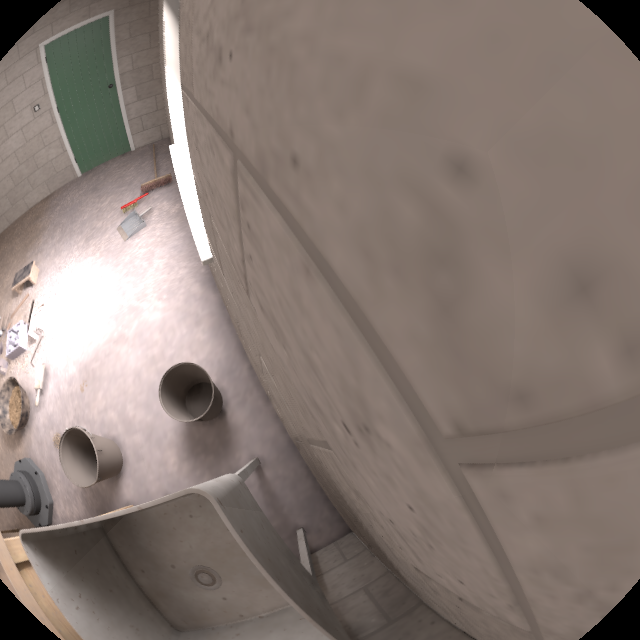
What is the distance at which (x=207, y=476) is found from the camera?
910mm

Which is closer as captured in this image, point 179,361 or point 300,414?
point 300,414

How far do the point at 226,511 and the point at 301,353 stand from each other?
0.901 ft

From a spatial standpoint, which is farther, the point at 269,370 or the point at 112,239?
the point at 112,239

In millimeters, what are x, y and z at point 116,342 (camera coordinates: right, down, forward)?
(-1175, 130, 1092)

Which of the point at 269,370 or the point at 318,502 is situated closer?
the point at 269,370

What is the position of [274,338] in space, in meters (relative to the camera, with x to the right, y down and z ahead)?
(-0.052, 0.021, 0.278)

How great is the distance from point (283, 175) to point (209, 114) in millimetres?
184

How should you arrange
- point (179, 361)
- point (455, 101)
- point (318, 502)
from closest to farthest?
point (455, 101) → point (318, 502) → point (179, 361)

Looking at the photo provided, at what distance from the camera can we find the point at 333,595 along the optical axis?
1.492 feet

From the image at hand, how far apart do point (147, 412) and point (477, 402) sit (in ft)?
4.496

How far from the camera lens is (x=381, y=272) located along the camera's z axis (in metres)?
0.074

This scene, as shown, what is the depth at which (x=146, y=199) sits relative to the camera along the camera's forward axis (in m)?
1.631

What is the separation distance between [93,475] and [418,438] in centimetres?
148.2

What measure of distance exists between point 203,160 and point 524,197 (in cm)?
39.4

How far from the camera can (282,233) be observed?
0.130m

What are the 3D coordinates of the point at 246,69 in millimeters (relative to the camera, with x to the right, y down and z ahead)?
(-40, -135, 80)

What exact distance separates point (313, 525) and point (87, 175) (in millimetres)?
4150

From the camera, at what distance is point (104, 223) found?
4.768ft

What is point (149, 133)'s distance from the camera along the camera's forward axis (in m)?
2.013

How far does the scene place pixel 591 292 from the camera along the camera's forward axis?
0.023m

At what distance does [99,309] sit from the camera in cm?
114.8

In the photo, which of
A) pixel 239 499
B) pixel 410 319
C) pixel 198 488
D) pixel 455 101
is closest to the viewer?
pixel 455 101
